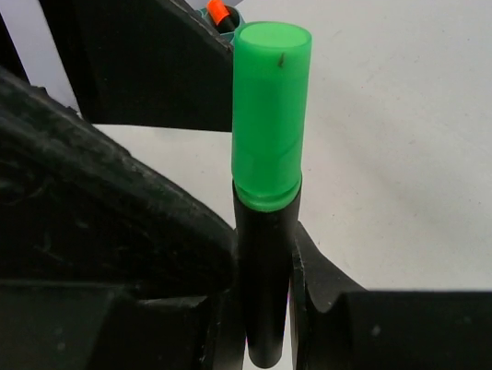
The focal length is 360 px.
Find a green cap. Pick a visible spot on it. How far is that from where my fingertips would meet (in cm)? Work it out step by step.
Where the fingertips would meet: pixel (271, 229), depth ≈ 14.9 cm
Green cap: pixel (273, 50), depth ≈ 6.2 cm
Ahead = object depth - fingertip depth = 6.2 - 14.9 = -8.7 cm
Right of the fingertips ≈ 0.4 cm
Down from the fingertips ≈ -4.0 cm
Total distance = √(ahead² + right² + down²) = √((-8.7)² + 0.4² + (-4.0)²) = 9.6 cm
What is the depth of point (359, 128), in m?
0.435
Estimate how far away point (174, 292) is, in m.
0.065
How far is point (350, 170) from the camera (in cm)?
40.9
